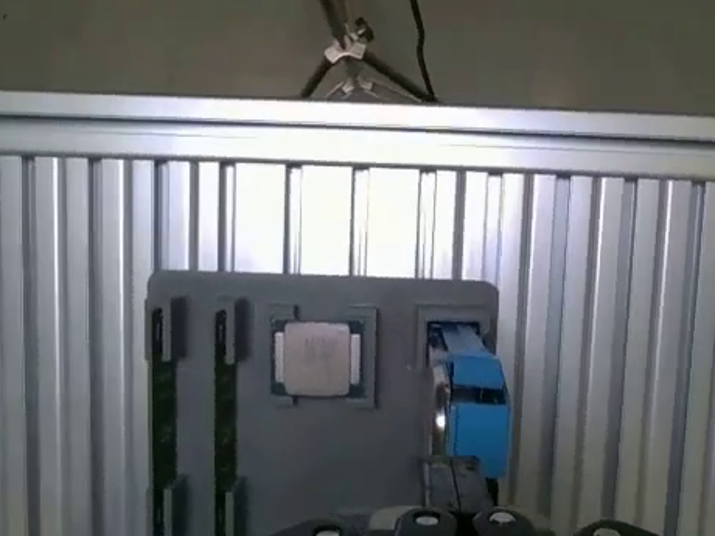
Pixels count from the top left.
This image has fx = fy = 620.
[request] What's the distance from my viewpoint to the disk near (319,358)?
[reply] 350 mm
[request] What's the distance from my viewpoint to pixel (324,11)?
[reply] 1131 mm
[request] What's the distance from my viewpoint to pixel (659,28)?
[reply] 1088 mm
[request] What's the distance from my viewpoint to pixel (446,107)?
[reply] 358 mm
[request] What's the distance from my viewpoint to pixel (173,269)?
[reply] 376 mm
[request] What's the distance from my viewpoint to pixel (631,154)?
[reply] 352 mm
